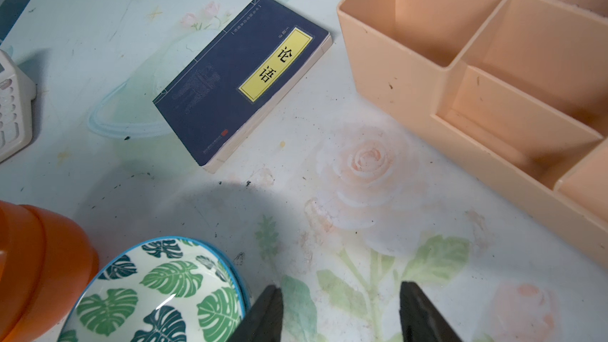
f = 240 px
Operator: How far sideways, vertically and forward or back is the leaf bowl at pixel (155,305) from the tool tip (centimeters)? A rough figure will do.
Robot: 14 cm to the left, 9 cm down and 6 cm forward
